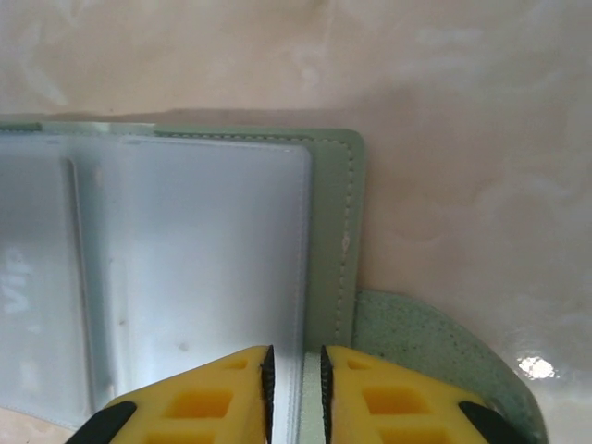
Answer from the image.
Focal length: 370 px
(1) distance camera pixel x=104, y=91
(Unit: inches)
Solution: Roughly 4.2 in.
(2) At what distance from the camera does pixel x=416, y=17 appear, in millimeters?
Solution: Depth: 83 mm.
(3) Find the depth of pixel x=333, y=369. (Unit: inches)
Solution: I'd say 3.0 in.
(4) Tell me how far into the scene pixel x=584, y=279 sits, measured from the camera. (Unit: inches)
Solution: The depth is 3.3 in.
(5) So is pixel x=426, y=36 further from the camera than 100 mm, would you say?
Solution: No
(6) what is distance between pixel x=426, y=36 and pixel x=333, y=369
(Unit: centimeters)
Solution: Best guess: 7.8 cm.
